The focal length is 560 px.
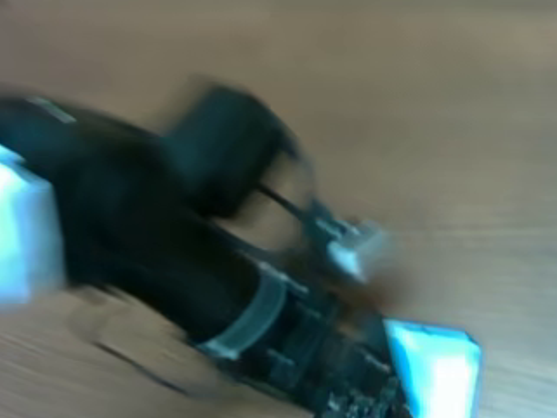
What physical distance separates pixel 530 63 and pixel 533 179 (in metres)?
0.134

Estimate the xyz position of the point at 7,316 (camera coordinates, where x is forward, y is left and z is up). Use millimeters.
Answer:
(599, 260, -106)

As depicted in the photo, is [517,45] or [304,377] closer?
[304,377]

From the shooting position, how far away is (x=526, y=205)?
45.0 cm

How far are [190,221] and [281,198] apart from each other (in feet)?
0.856

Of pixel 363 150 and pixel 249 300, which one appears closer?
pixel 249 300

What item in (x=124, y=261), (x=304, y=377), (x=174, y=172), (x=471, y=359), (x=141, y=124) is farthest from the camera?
(x=141, y=124)

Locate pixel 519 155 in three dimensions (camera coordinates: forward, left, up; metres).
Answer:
(0.476, -0.214, 0.049)

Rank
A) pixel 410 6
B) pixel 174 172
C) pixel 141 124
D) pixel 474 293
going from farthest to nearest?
pixel 141 124 → pixel 410 6 → pixel 474 293 → pixel 174 172

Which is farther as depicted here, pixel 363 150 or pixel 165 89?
pixel 165 89

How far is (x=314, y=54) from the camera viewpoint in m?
0.630

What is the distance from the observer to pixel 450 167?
496 millimetres

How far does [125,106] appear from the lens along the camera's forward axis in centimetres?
69.6

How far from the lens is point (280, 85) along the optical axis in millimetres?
624

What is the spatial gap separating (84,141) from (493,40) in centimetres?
44.7

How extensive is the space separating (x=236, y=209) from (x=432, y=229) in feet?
0.710

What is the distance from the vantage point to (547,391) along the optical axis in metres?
0.375

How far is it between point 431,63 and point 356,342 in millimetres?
351

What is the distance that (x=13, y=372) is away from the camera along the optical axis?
56.2 cm

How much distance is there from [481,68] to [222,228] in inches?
13.72

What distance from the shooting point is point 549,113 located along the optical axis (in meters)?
0.486

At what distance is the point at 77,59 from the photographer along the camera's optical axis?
2.553 feet

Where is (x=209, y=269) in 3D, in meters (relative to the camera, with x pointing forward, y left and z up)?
(0.299, 0.034, -0.031)
